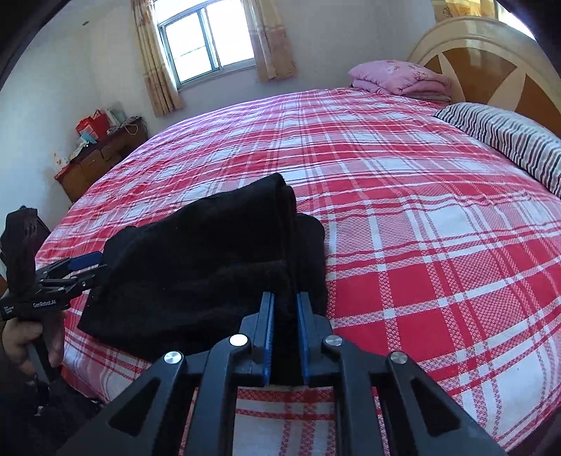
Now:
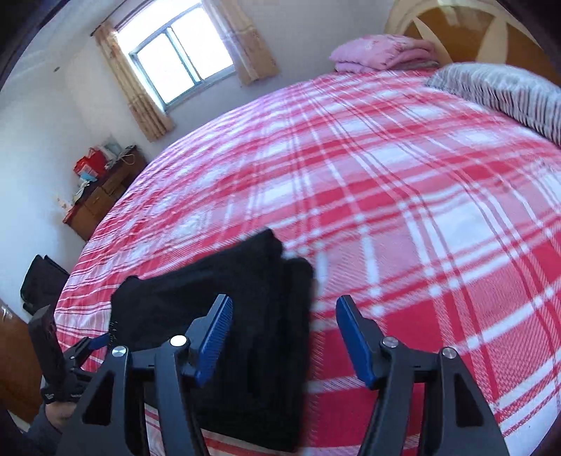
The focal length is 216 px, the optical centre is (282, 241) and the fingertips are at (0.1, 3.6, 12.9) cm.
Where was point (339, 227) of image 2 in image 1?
[349, 207]
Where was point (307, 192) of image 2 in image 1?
[319, 179]
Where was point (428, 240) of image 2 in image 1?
[422, 226]
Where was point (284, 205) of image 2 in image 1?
[297, 186]
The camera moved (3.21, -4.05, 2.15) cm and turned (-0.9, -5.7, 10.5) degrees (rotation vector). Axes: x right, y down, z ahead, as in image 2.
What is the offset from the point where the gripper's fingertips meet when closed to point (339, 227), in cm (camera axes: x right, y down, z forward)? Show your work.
In image 1: (349, 207)
Lens distortion: small
Without the rotation = (349, 207) rotated by (0.9, 5.7, -10.5) degrees = (365, 188)
Shift in y = 188 − 227 = -39 px
Pixels from centre = 188 − 241 = -53 px
Depth = (focal length × move down − pixels from centre × move ahead) / shift = (216 × (-4.05) − (-53) × 2.15) / (-39) = (-874.8 − (-113.95)) / (-39) = -760.85 / (-39) = 19.5 cm
Right of the camera ≈ 5.3 cm
Down from the camera ≈ -1.3 cm
Offset = (right, down, depth) − fingertips = (5.3, -1.3, 19.5) − (0.1, 3.6, 12.9) = (5.2, -4.9, 6.6) cm
If I closed now, would that point be between the fingertips? no
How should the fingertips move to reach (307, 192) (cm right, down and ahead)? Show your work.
In image 1: (319, 179)
Lens distortion: small
Without the rotation = (319, 179) rotated by (0.9, 5.7, -10.5) degrees = (329, 166)
Shift in y = 166 − 192 = -26 px
Pixels from centre = 166 − 241 = -75 px
Depth = (focal length × move down − pixels from centre × move ahead) / shift = (216 × (-4.05) − (-75) × 2.15) / (-26) = (-874.8 − (-161.25)) / (-26) = -713.55 / (-26) = 27.4 cm
Right of the camera ≈ 3.3 cm
Down from the camera ≈ -6.4 cm
Offset = (right, down, depth) − fingertips = (3.3, -6.4, 27.4) − (0.1, 3.6, 12.9) = (3.2, -10.0, 14.5) cm
If I closed now, would that point be between the fingertips? no
